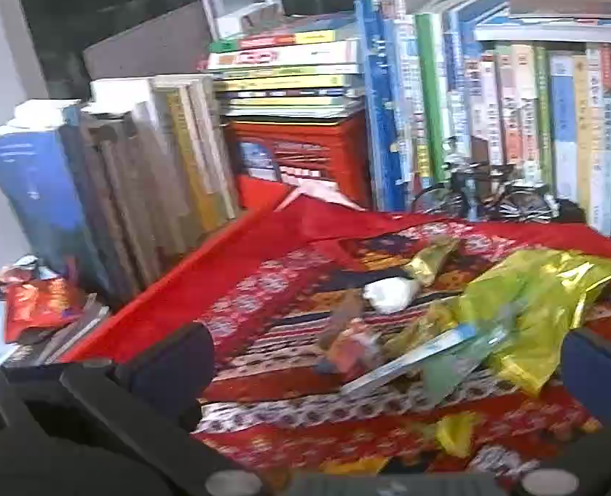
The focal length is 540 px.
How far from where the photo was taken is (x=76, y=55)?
74.2 cm

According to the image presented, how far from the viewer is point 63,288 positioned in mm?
572

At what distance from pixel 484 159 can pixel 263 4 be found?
1.701 feet

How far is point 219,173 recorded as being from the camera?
29.64 inches

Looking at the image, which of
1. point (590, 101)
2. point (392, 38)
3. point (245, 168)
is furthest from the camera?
point (245, 168)

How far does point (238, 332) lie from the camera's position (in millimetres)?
556

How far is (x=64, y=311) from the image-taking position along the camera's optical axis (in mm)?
547

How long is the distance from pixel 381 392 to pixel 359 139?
12.70 inches

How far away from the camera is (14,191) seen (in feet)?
2.107

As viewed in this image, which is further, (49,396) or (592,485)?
(49,396)

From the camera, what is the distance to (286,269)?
607 millimetres

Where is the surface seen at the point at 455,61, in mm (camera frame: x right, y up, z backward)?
(157, 199, -535)

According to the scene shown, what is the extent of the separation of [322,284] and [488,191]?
218 mm

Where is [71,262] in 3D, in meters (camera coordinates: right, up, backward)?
(-0.280, -0.022, -0.603)

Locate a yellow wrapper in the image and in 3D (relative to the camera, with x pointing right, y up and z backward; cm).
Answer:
(539, 310), at (19.6, -5.6, -42.7)

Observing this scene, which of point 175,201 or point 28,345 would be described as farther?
point 175,201

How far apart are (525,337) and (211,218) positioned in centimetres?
48.8

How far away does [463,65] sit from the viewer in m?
0.533
